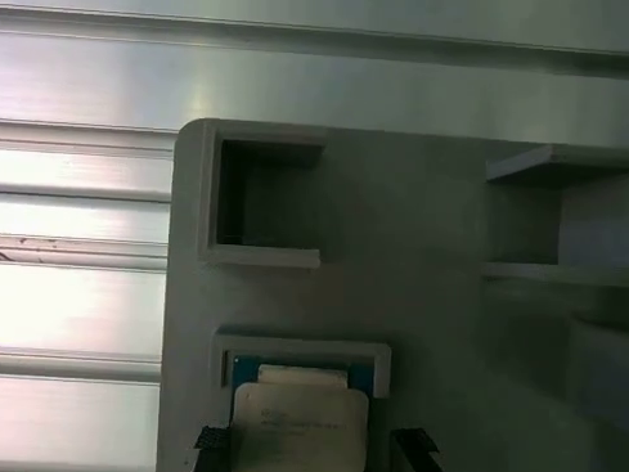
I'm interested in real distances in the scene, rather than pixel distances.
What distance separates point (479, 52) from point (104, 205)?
0.473 feet

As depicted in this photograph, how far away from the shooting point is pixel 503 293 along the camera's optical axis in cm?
18.0

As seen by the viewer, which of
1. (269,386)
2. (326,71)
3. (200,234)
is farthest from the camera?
(326,71)

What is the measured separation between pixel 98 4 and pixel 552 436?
0.724 feet

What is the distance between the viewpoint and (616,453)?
0.185m

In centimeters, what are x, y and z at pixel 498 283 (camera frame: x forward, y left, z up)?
(18.0, -6.4, -1.7)

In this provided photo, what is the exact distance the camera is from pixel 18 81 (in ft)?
0.563

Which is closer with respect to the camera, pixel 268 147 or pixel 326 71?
pixel 268 147

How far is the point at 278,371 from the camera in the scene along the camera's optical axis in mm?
159

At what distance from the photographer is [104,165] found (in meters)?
0.174

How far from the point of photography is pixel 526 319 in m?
0.181

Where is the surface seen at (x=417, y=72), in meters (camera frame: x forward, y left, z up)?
(0.185, -0.036, 0.058)

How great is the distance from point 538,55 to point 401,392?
0.130 metres

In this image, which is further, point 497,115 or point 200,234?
point 497,115

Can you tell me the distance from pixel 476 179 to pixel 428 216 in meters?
0.021

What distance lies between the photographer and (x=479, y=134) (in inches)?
7.33

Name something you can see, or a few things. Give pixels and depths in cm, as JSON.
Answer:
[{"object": "worktop", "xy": [25, 309], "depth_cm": 17.1}, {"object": "grey plate", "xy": [449, 322], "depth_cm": 17.8}]

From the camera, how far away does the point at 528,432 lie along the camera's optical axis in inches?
7.14
